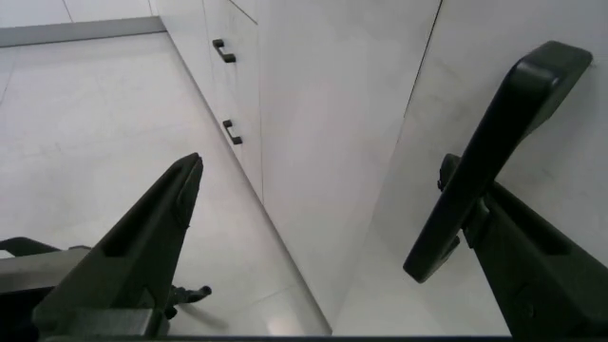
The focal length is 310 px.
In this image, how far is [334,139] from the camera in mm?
347

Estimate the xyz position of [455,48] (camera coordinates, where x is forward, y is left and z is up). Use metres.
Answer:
(0.183, -0.094, 0.073)

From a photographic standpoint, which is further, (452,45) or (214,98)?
(214,98)

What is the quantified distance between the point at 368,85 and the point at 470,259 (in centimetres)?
15.9

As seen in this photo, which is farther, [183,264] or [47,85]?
[47,85]

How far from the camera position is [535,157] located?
0.506ft

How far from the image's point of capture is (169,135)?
1097mm

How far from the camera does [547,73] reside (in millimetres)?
88

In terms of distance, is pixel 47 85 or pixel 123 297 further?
pixel 47 85

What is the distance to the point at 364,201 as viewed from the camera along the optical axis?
1.061ft

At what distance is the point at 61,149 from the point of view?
3.504 feet

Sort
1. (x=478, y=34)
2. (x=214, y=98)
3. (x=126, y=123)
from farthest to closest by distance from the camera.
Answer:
(x=126, y=123) > (x=214, y=98) > (x=478, y=34)

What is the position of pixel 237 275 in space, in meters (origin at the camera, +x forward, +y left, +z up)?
(0.737, 0.148, -0.248)

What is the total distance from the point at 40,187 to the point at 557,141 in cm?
122.1

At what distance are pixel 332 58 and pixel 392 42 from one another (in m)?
0.09

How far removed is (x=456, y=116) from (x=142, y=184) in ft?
3.12

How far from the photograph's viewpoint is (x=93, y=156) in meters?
1.04

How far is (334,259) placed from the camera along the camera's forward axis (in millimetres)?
434

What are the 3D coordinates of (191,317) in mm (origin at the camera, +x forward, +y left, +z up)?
(675, 235, -321)

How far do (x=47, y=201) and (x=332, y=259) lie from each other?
0.92m

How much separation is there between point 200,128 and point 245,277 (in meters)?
0.61

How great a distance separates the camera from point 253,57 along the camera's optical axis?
0.54 metres

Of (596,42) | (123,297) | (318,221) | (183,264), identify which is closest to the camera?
(123,297)
